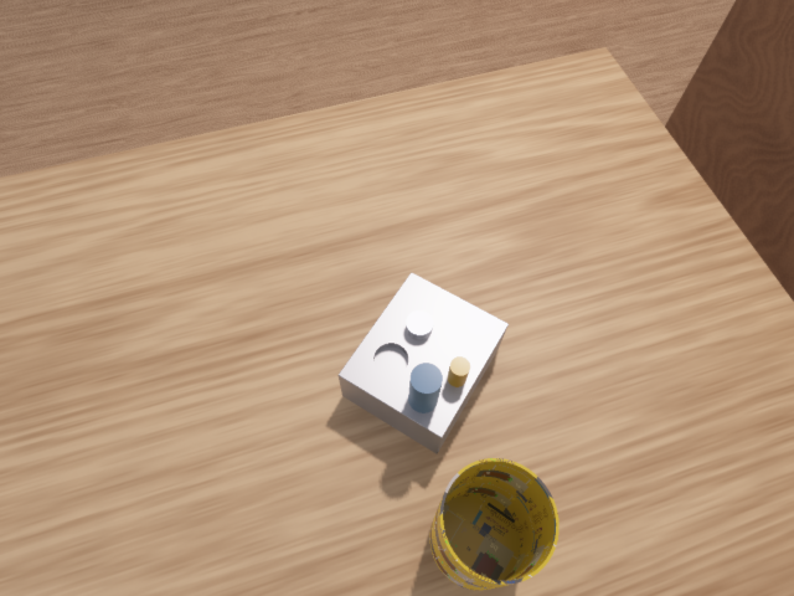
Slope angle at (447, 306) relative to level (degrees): 0°
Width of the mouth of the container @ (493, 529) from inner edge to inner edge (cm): 6 centimetres
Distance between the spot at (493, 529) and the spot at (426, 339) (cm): 14 centimetres
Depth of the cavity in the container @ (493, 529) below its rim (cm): 10 centimetres
